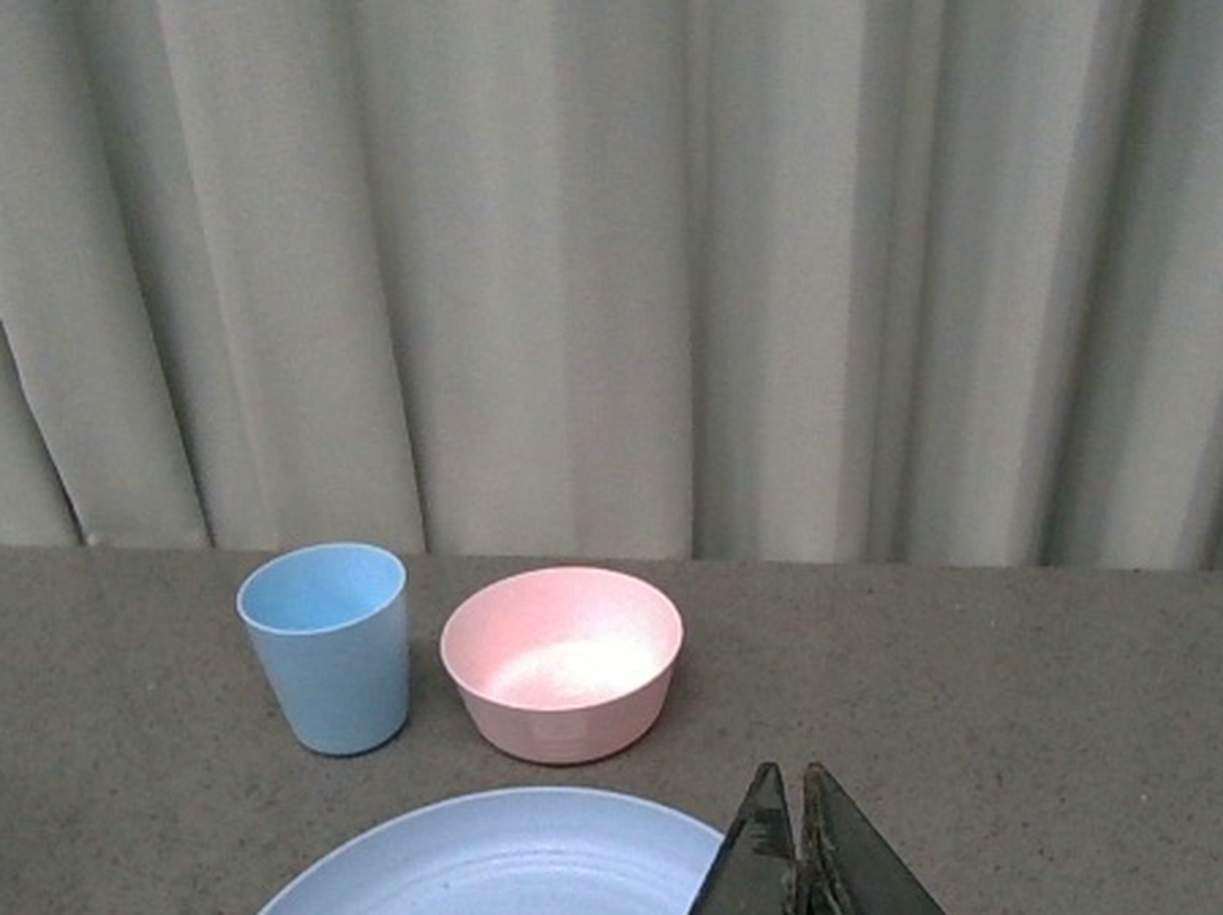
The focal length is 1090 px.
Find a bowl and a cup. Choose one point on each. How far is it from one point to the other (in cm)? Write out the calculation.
Bowl: pixel (559, 654), depth ≈ 58.5 cm
Cup: pixel (320, 682), depth ≈ 49.5 cm
Offset in the image plane ≈ 10.0 cm
Depth offset = 58.5 - 49.5 = 9.0 cm
Distance = sqrt(offset in the image plane^2 + depth offset^2) = sqrt(10.0^2 + 9.0^2) = 13.5 cm
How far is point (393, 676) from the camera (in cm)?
51.6
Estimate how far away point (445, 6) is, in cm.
53.4
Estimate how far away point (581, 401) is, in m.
0.631
